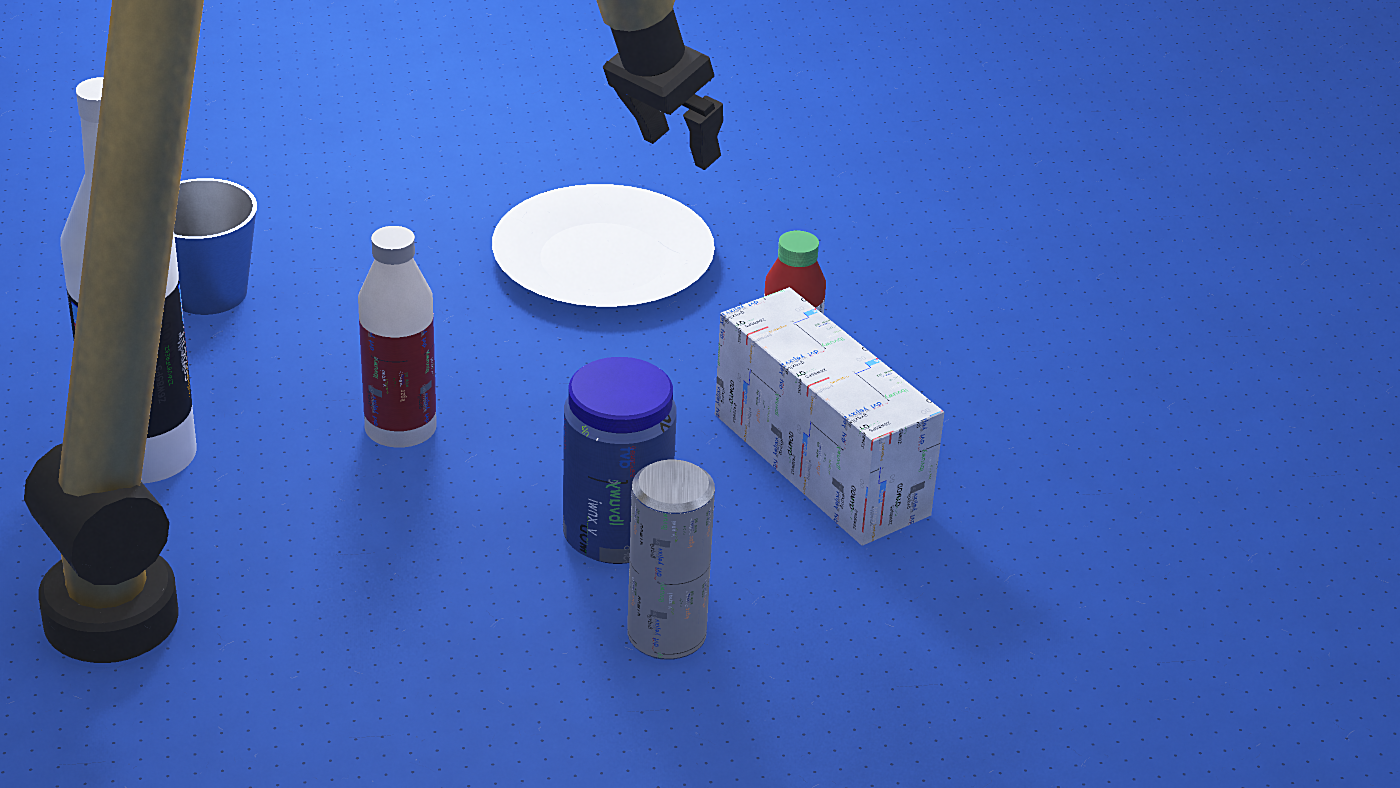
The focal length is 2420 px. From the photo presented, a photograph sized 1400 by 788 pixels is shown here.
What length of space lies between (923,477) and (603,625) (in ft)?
0.84

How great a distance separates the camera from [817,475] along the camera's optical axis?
67.95 inches

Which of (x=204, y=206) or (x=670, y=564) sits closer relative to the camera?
(x=670, y=564)

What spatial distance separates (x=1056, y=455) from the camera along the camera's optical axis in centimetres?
180.0

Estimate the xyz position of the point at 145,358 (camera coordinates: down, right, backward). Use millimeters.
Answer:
(-22, -340, -1484)

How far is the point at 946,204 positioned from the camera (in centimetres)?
207.6

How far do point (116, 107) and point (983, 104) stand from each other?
1.02 meters

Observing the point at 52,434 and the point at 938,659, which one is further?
the point at 52,434

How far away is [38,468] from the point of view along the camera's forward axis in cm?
154.9

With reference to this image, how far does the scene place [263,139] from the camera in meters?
2.11

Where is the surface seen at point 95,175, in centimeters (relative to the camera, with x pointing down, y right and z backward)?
(-12.9, -35.7, -142.7)

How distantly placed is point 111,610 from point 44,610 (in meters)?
0.04

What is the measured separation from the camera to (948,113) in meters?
2.20

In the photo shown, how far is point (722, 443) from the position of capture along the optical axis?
5.889ft

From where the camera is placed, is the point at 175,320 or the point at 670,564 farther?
the point at 175,320

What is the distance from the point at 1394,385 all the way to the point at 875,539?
1.536 ft

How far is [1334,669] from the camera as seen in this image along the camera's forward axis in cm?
162.5
